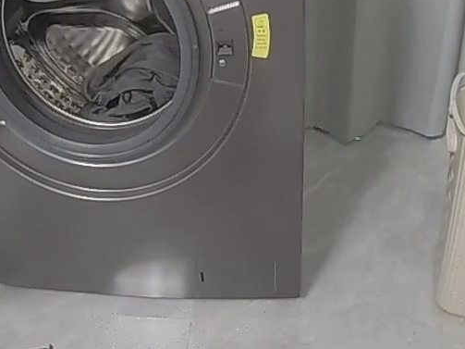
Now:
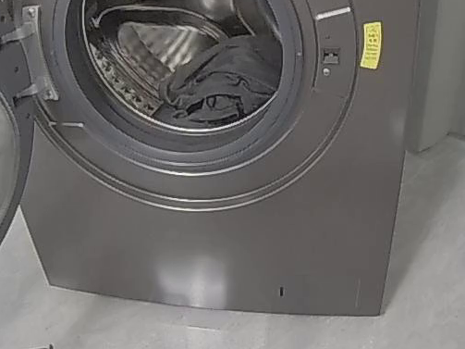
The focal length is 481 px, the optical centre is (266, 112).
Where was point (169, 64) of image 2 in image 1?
[94, 63]
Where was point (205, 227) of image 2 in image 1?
[122, 216]
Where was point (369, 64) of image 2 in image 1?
[260, 54]
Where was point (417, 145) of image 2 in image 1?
[345, 135]
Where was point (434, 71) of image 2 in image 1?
[357, 63]
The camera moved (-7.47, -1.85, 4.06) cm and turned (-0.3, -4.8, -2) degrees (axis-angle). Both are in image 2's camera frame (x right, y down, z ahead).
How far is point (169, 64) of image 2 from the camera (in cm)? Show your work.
In image 1: (94, 63)
Lens distortion: too large to triangulate
Depth ≈ 87.5 cm
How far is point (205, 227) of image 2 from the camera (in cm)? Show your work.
In image 1: (122, 216)
Lens distortion: too large to triangulate
Depth ≈ 69.1 cm
